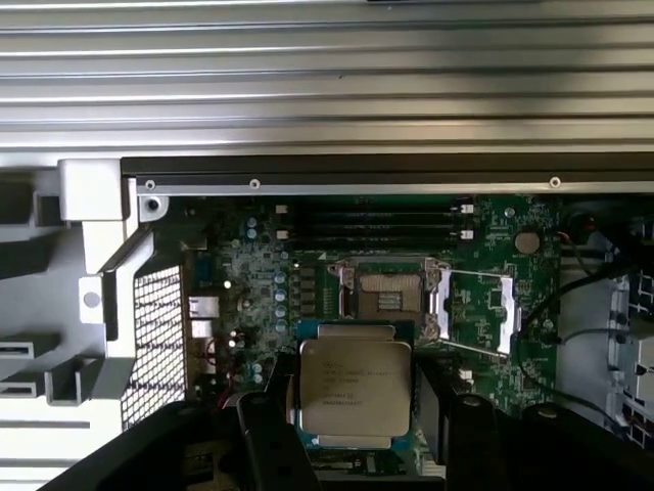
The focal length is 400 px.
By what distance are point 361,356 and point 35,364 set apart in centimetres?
36.7

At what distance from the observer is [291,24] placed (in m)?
0.351

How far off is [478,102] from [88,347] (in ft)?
1.358

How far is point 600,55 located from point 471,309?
245 mm

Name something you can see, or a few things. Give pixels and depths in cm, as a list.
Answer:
- cpu (355, 394): 14.0 cm

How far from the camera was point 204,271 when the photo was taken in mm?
342

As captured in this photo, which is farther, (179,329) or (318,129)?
(318,129)

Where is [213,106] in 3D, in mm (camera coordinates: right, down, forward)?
(-100, -125, 351)

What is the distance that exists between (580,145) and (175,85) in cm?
36.0

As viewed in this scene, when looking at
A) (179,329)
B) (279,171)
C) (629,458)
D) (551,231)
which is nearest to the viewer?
(629,458)

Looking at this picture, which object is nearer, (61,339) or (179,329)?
(179,329)

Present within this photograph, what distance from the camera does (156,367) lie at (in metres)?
0.268

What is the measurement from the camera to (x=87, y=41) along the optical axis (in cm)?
34.7

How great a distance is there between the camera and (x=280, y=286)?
0.345m

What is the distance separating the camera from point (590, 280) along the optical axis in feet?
0.980

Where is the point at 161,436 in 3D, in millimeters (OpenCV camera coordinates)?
(-36, 40, 86)

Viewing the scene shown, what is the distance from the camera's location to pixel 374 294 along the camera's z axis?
1.111 ft

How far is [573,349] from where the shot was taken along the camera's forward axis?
35.5cm
